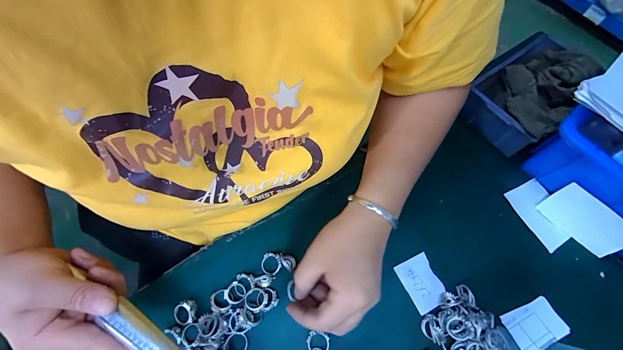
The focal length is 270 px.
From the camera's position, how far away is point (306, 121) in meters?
0.191

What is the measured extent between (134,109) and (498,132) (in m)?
0.365

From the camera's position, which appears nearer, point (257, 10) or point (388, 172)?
point (257, 10)

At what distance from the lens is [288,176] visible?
222 millimetres

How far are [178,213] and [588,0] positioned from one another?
2212 mm

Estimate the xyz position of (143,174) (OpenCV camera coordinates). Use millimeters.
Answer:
(-120, 0, 194)

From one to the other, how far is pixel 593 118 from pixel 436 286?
256 mm

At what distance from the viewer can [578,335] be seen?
0.261m

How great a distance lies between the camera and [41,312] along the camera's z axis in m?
0.201

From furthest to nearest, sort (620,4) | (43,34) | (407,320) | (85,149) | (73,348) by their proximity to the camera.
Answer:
1. (620,4)
2. (407,320)
3. (73,348)
4. (85,149)
5. (43,34)

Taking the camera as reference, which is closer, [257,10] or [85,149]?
[257,10]

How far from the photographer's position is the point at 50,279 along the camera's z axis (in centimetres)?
20.1

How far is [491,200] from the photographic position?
321 millimetres

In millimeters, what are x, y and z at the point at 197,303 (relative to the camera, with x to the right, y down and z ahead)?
(-122, 137, 288)

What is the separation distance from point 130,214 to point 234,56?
6.04 inches

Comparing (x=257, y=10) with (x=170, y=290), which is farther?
(x=170, y=290)

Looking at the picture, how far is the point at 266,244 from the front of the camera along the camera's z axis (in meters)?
0.310

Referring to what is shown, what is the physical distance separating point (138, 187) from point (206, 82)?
98 mm

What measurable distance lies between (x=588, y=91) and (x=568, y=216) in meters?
0.139

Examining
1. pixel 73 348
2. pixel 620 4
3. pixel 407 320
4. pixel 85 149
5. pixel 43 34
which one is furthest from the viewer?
pixel 620 4

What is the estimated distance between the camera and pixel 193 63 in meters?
0.146

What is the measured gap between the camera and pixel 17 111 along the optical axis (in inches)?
5.58

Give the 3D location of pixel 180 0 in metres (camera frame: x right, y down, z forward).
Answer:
(-0.060, -0.081, 0.125)
